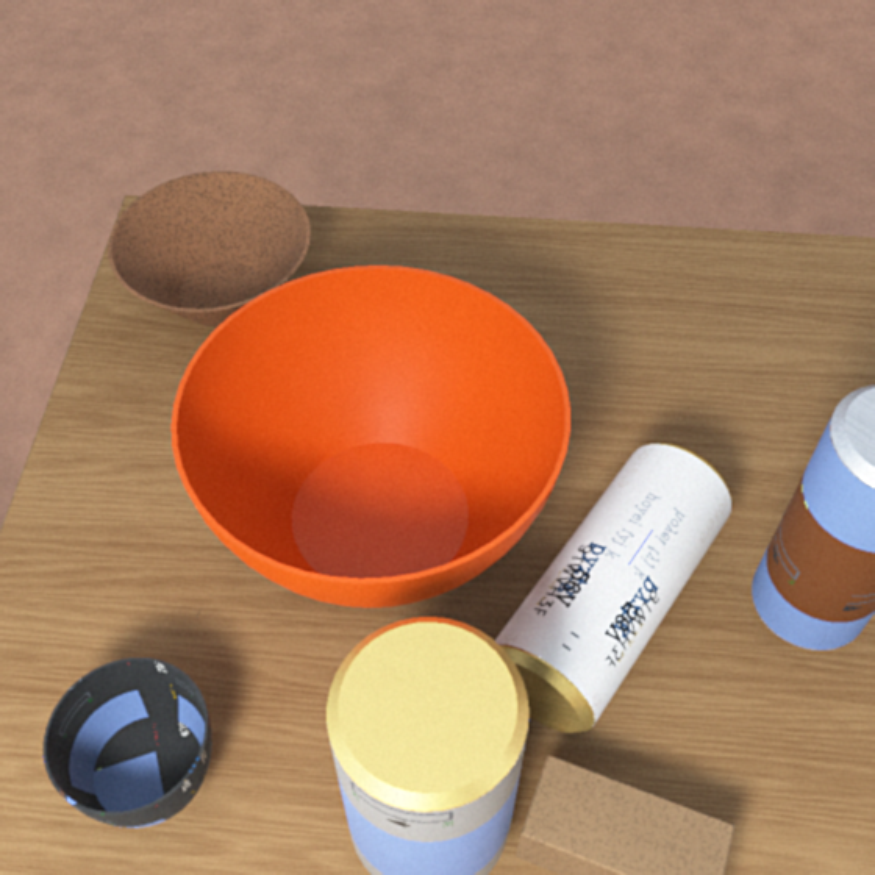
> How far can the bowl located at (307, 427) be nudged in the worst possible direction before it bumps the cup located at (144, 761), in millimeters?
49 mm
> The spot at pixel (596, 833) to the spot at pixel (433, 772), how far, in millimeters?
109 mm
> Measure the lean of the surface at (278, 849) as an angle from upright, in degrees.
90°
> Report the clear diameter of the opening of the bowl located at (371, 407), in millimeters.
165 mm
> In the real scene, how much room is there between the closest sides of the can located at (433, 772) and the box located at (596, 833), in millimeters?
5 mm
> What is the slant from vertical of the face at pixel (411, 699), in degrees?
90°
